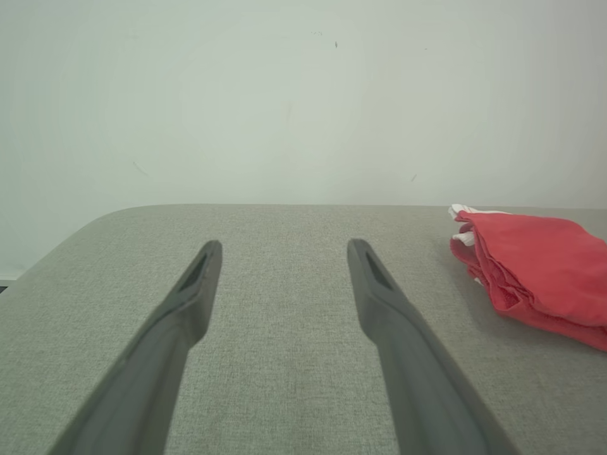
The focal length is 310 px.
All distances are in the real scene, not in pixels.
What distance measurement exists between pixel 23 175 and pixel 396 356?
848 mm

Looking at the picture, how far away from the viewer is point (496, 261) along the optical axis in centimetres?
27.5

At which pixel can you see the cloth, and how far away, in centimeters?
(551, 268), 27.2 centimeters

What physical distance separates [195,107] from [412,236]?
461 millimetres

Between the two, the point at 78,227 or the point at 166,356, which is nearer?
the point at 166,356

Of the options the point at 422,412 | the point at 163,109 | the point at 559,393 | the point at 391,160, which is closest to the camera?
the point at 422,412

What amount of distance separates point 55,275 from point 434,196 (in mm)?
685

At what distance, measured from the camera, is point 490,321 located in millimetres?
271

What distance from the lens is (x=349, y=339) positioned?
250 millimetres

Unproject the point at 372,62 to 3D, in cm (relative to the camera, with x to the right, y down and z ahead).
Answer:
(12.4, -30.0, 57.4)

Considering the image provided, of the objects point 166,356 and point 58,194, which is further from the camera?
point 58,194

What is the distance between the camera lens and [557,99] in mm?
619

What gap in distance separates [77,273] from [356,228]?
1.123ft

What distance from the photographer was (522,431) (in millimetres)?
196

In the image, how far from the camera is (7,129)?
575 mm

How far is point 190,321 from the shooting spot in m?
0.078

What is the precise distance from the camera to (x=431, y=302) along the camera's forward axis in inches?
11.38

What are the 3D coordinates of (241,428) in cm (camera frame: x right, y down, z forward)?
(-3.9, 13.0, 18.8)
